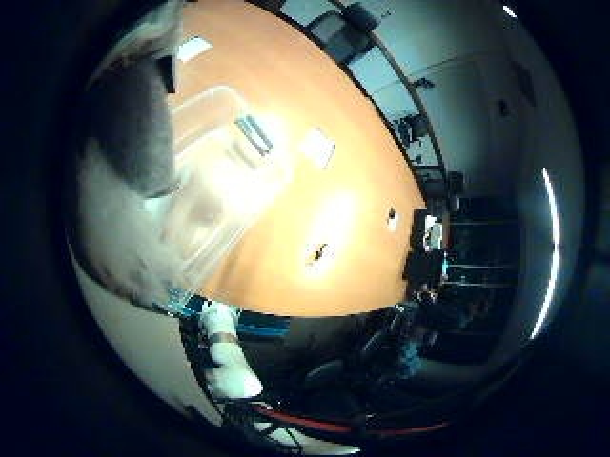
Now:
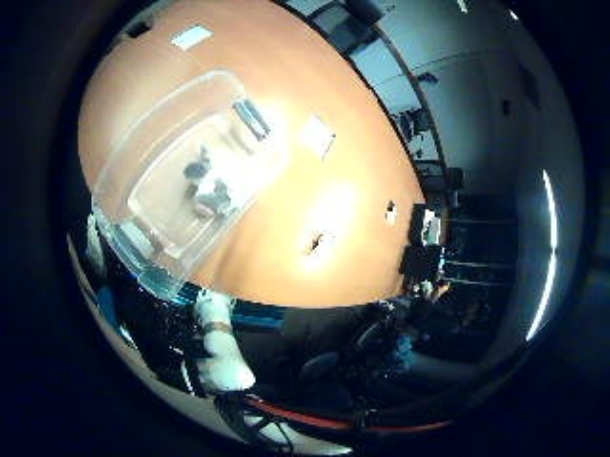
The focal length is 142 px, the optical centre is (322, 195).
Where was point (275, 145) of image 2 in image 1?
[277, 160]
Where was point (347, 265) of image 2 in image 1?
[350, 274]
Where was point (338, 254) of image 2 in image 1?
[340, 263]
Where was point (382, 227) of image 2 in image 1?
[383, 235]
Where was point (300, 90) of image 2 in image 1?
[299, 103]
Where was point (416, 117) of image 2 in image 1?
[414, 123]
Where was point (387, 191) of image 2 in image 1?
[388, 198]
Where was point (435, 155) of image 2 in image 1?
[434, 160]
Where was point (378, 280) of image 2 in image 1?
[381, 288]
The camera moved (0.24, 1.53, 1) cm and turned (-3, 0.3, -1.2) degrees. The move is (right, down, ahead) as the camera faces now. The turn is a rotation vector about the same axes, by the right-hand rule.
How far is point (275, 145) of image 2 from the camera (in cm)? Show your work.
Same point in image 1: (277, 160)
Lens distortion: small
Without the rotation = (277, 160) rotated by (3, -0.3, 1.2) degrees = (276, 151)
Shift in y = 151 − 145 = 6 px, too small to triangulate
Depth by eye ≈ 35.1 cm
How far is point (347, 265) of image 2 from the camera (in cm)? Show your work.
Same point in image 1: (350, 274)
Lens distortion: too large to triangulate
Depth by eye ≈ 70.9 cm
